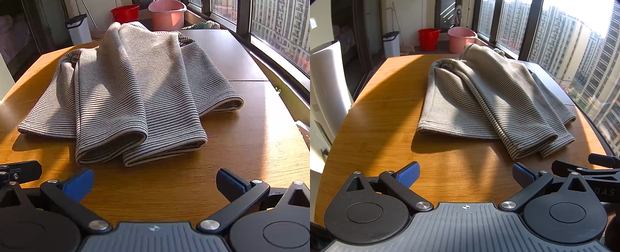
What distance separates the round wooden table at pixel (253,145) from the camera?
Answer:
about 18.3 cm
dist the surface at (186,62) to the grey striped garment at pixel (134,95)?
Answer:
about 13.5 cm
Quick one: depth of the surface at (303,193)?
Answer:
about 6.0 cm
